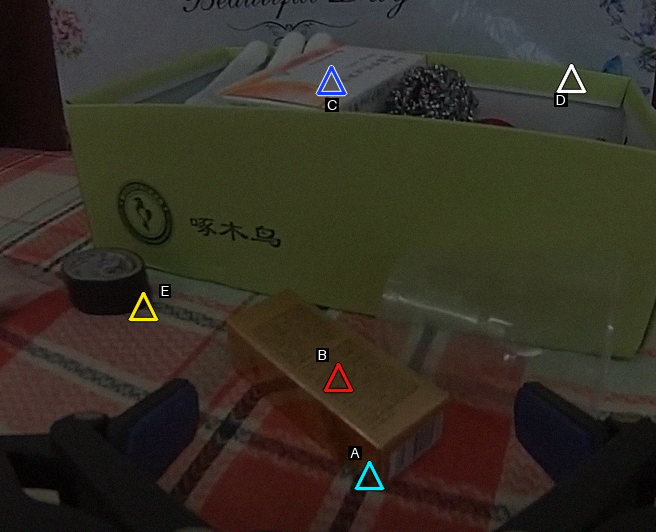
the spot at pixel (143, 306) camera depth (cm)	24.5
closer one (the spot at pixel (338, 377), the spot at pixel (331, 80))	spot at pixel (338, 377)
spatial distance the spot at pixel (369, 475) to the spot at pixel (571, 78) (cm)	25.5
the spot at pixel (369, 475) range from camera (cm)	16.0
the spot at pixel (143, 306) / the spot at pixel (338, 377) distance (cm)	11.7
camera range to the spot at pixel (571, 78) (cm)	28.8
